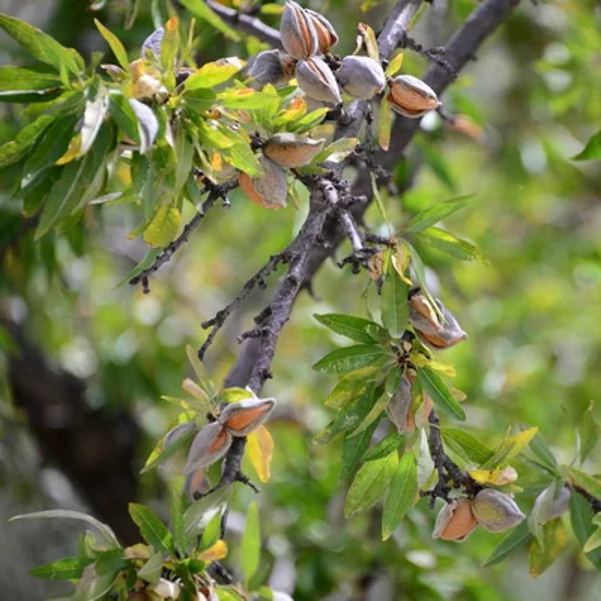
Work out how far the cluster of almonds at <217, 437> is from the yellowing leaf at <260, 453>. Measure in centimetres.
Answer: 7.0
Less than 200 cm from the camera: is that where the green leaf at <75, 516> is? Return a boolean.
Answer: True
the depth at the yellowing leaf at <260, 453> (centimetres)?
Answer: 101.8
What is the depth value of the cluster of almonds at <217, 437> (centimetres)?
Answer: 95.2
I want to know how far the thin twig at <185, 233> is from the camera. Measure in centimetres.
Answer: 95.4
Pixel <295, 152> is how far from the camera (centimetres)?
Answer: 95.1
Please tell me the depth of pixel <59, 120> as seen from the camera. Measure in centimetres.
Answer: 91.2
